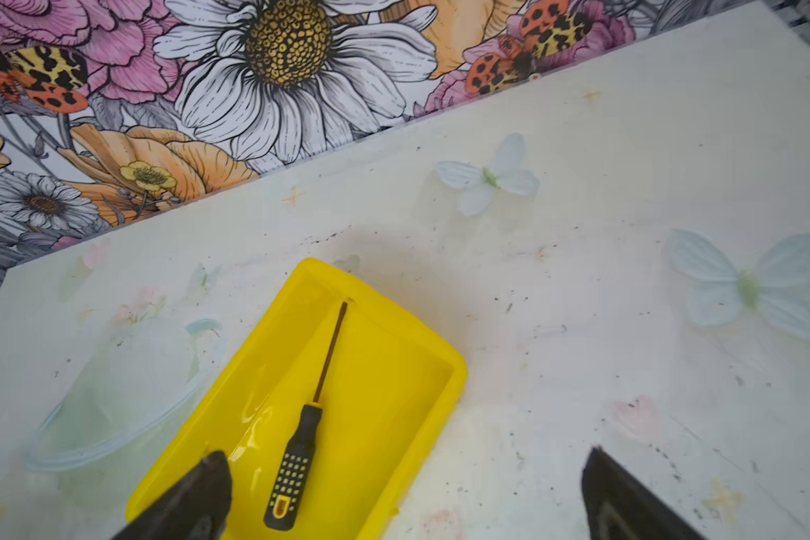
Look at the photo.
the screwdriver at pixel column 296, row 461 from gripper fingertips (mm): 262
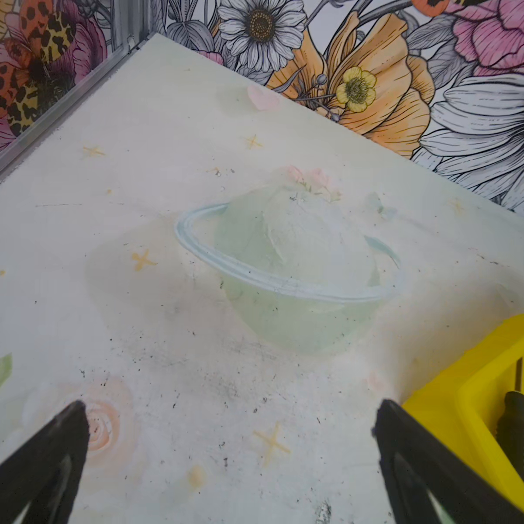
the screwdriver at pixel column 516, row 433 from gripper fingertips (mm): 318
